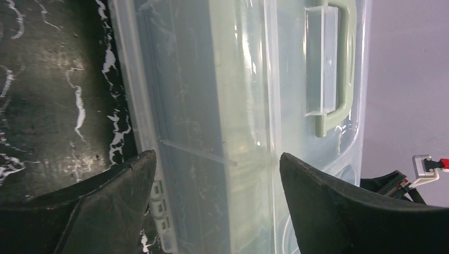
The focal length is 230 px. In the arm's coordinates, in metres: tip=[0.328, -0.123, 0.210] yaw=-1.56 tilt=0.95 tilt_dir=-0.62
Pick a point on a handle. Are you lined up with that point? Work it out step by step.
Handle: pixel (328, 121)
Spot straight below the gripper: (215, 155)
Gap right in the picture ≈ 0.103 m
Gap up in the picture ≈ 0.018 m
Picture right, in the arm's axes = (cos(yaw), sin(yaw)) = (cos(-1.56), sin(-1.56)) = (0.011, -1.000)
Picture up, in the arm's axes = (-sin(yaw), cos(yaw)) = (1.000, 0.011)
Move = gap right · picture right + gap up · picture up = 0.103 · (0.011, -1.000) + 0.018 · (1.000, 0.011) = (0.019, -0.103) m
Goal = tip + move = (0.328, -0.123) + (0.019, -0.103) = (0.347, -0.226) m
Distance to move = √(0.019² + (-0.103)²) = 0.105 m
Lined up (within 0.02 m)? 0.105 ≥ 0.02, so no
